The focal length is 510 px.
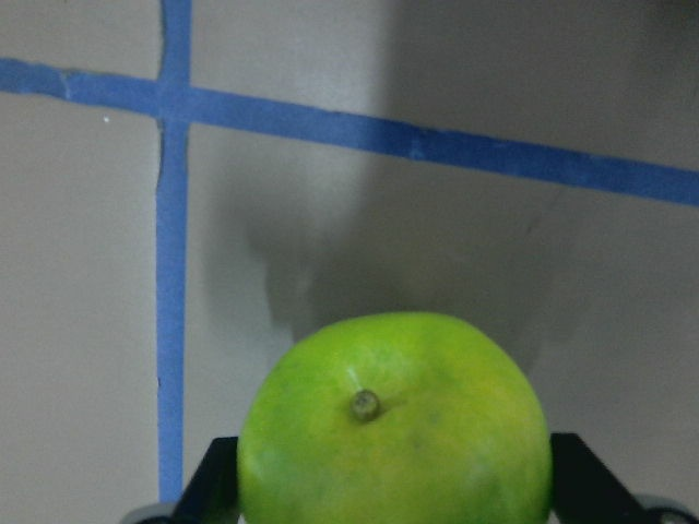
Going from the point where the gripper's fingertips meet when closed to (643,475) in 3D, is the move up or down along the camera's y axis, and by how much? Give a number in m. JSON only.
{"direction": "down", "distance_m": 0.022}

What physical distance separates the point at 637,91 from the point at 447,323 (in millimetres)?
81

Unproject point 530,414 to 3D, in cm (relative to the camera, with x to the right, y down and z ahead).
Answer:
(4.5, 3.8, 12.7)

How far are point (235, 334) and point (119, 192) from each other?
0.060m

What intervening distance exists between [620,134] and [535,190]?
0.087ft

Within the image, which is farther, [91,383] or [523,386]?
[91,383]

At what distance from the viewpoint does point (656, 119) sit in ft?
0.451

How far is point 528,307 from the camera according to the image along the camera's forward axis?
0.539ft

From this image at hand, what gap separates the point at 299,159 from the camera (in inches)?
5.88

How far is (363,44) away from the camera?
13.5 cm

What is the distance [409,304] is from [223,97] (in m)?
0.085

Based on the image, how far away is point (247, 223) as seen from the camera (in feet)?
0.521

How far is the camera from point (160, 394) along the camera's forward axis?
0.620ft

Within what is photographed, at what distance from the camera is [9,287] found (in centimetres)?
17.4

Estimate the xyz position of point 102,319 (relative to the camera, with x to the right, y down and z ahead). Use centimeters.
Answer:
(-8.7, 1.9, 17.7)

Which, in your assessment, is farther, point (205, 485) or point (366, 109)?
point (366, 109)

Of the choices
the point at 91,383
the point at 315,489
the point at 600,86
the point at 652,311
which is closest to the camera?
the point at 315,489

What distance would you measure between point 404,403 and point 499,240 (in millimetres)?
62

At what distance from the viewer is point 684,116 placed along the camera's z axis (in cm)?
13.7

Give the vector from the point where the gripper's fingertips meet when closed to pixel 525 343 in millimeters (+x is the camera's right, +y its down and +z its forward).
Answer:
(46, -31, 10)

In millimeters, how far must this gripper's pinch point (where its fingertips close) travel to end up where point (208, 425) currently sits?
76

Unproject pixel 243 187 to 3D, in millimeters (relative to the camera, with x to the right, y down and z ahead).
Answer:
(-33, -23, 154)

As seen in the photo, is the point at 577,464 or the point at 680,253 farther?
the point at 680,253

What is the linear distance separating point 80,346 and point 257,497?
101 mm

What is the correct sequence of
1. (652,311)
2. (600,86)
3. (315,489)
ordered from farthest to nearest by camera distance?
(652,311)
(600,86)
(315,489)

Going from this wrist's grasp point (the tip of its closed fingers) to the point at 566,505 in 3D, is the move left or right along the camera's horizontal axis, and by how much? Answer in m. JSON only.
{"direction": "right", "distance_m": 0.042}

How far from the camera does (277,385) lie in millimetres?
135
